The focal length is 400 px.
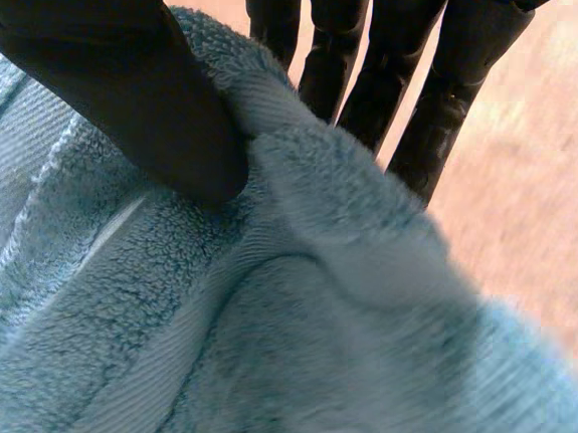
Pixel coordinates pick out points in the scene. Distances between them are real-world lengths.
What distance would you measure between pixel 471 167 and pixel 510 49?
0.595 ft

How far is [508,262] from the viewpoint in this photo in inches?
21.47

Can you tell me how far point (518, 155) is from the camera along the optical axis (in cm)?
55.6

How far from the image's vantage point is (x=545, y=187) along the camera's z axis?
0.54m

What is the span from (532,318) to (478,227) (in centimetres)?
13.7

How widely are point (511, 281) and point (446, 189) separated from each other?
0.497 ft

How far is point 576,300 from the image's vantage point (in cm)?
52.1

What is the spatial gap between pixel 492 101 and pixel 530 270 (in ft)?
0.80

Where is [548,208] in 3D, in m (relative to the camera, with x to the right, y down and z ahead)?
(0.351, -0.011, 0.539)

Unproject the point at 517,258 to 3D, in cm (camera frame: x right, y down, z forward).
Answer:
(31.0, 5.7, 54.3)

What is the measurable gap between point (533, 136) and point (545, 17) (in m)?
0.17

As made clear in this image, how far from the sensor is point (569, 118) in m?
0.54

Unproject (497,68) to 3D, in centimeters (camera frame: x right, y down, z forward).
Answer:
(30.3, -21.5, 57.6)

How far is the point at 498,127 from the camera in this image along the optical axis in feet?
1.86

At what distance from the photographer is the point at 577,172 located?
53.5 centimetres

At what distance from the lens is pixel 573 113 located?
0.54 m

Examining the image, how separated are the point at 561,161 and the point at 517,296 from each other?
19.4 centimetres

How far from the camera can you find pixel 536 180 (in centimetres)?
54.7
